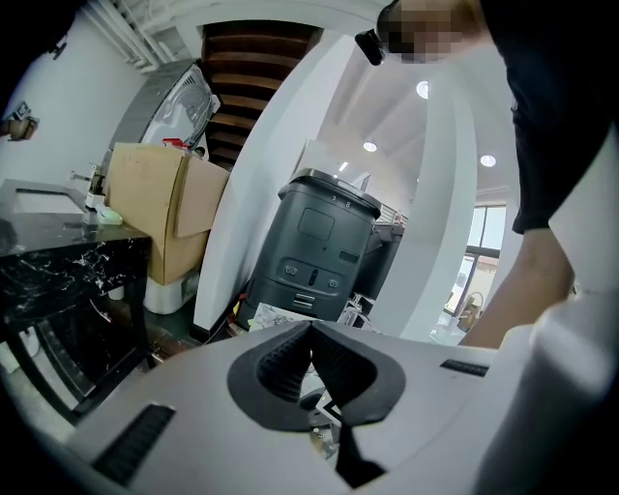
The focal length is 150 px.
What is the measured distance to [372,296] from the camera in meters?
0.94

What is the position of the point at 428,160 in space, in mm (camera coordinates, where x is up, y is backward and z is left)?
(477, -586, -645)

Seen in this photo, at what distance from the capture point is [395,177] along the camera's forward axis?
4.88m

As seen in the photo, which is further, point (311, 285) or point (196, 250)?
point (311, 285)

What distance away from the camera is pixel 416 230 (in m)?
0.59

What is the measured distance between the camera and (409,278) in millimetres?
548

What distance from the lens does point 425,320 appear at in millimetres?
479

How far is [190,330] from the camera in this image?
0.60 meters

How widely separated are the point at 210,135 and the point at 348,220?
239.2 centimetres

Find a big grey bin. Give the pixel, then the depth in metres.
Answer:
(318, 252), 0.702 metres

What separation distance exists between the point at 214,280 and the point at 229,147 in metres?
2.23

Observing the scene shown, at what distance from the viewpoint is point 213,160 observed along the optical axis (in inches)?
78.46

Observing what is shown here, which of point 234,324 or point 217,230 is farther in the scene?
point 234,324

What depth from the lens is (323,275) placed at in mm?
723

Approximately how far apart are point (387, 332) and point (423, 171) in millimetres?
836

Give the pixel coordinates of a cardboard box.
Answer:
[144,207]

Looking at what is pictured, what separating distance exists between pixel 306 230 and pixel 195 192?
46.8 centimetres

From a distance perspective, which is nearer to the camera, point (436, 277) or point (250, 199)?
point (436, 277)

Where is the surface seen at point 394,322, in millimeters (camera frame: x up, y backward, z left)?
(-312, -536, -363)
